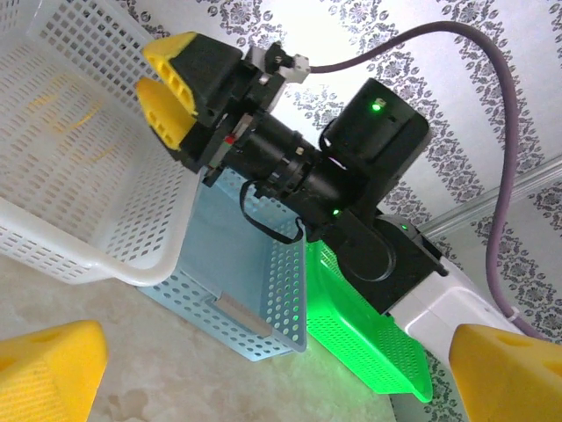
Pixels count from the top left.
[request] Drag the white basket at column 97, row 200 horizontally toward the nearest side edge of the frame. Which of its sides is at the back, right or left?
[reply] right
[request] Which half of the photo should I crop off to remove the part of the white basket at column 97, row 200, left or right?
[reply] left
